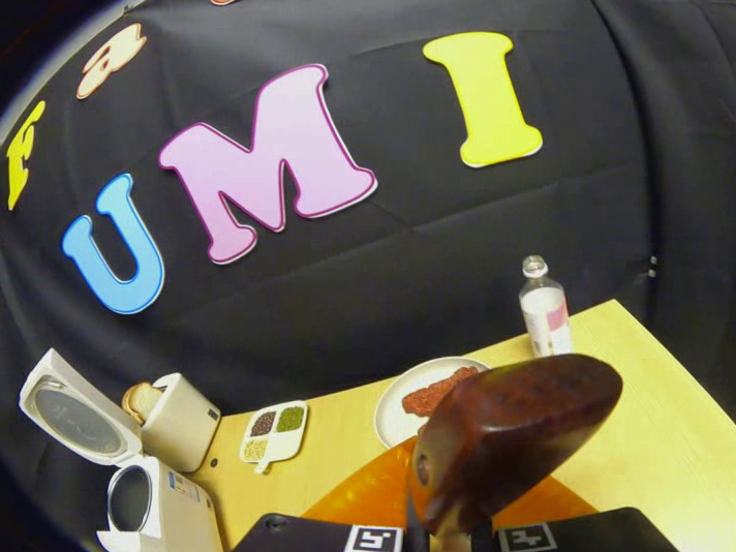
Between pixel (725, 287) and the spoon at (506, 434), the one closer to the camera is the spoon at (506, 434).
For pixel (410, 83) versus pixel (563, 276), the deeper object is pixel (563, 276).
Ranking pixel (299, 512) and pixel (328, 456) by depth, the farther comes out as pixel (328, 456).
Pixel (715, 348) appears at a camera distance of 46 cm.
From where the picture was taken, pixel (414, 250) is about 62 cm away.
The distance from the spoon at (506, 434) to pixel (725, 287) is 84 cm.
